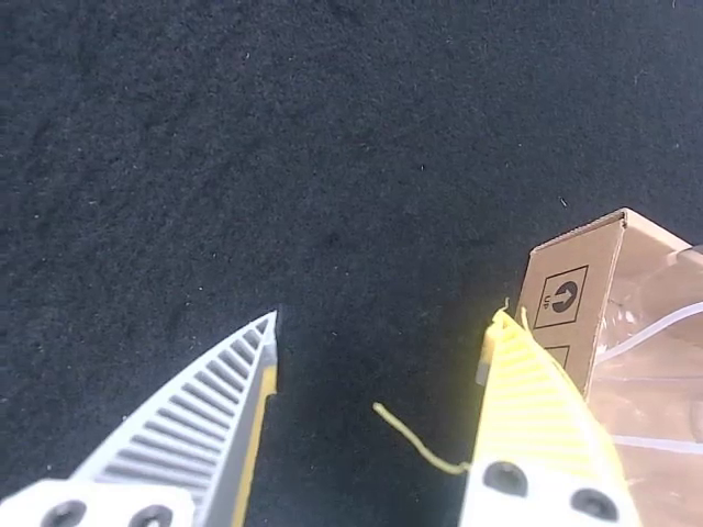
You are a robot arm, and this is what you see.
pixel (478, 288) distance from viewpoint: 20.5 cm
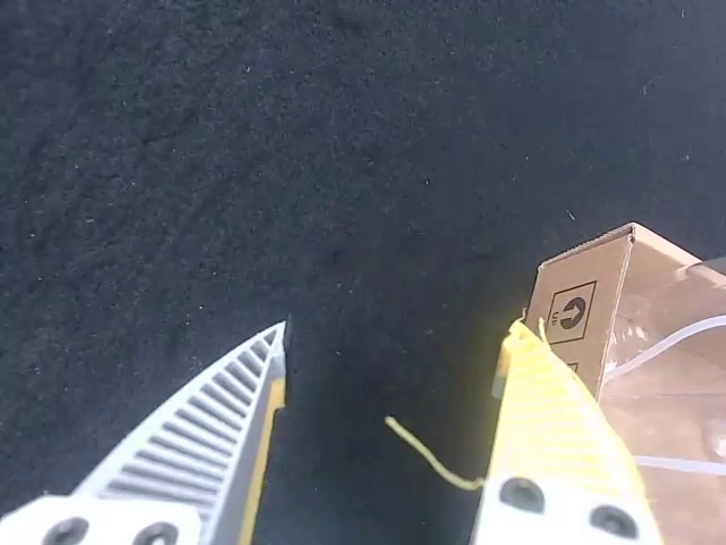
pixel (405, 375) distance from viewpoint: 19.0 cm
